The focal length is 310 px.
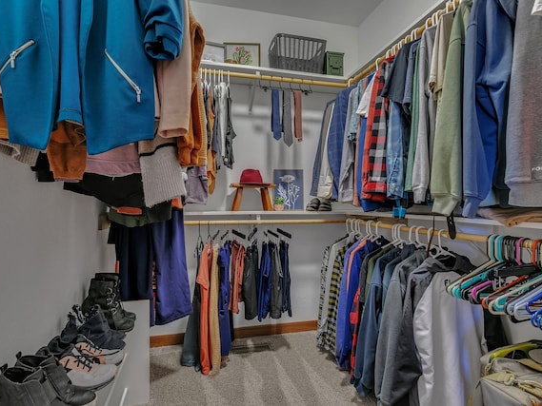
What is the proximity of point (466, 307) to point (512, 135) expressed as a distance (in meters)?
0.86

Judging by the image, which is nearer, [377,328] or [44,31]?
[44,31]

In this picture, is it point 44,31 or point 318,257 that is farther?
point 318,257

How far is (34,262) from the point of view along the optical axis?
1.03 metres

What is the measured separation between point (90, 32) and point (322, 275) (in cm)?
223

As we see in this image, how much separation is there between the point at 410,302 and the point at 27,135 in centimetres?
164

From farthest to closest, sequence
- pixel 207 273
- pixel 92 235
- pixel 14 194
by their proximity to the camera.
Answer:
pixel 207 273
pixel 92 235
pixel 14 194

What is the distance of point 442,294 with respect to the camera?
58.0 inches

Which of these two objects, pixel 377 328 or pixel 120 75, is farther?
pixel 377 328

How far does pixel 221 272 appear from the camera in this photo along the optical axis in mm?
2236

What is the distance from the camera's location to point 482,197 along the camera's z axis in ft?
3.69

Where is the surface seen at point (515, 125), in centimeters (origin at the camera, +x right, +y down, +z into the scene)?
(80, -26, 104)

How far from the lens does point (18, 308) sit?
3.07 ft

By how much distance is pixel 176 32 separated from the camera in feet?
2.15

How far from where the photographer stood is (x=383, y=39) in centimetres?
267

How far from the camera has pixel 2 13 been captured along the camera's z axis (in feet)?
1.90

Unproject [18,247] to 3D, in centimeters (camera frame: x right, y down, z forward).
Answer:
(-79, 14, 94)

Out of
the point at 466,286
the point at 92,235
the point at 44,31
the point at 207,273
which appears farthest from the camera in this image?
the point at 207,273

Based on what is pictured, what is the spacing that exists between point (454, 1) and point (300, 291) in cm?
234

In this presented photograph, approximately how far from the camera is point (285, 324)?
110 inches

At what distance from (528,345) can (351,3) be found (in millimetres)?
2742

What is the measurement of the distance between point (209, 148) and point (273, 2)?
1.59 metres

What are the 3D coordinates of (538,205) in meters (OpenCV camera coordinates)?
(0.85, 0.01, 1.01)
